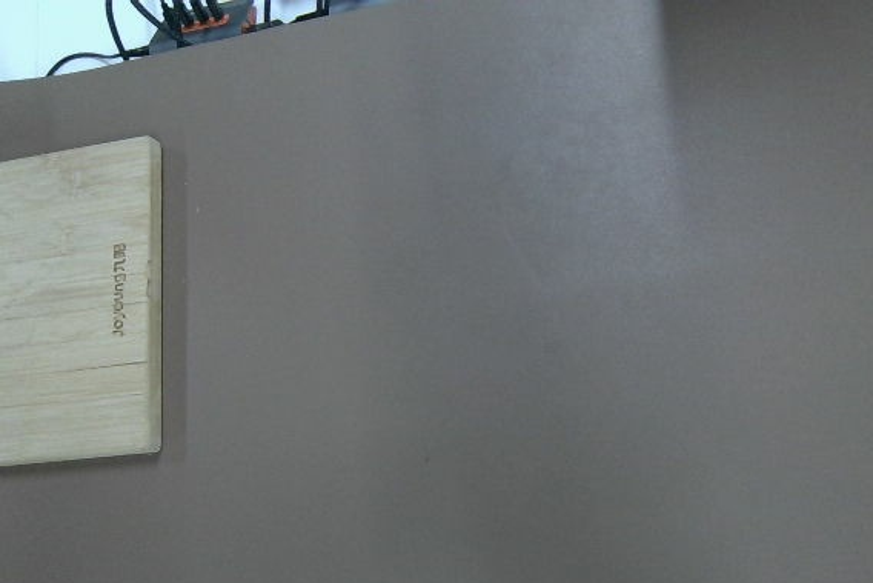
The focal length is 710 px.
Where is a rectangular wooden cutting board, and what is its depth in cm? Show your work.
Pixel: (80, 208)
Endpoints: (80, 148), (80, 457)
Size in pixels = 457 - 148 = 309 px
Physical size ~ 23.9 cm
Depth = focal length * physical size / size in pixels = 710 * 23.9 / 309 = 54.9 cm
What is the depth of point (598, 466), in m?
0.458
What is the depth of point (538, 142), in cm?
49.9
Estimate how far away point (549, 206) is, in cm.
49.0
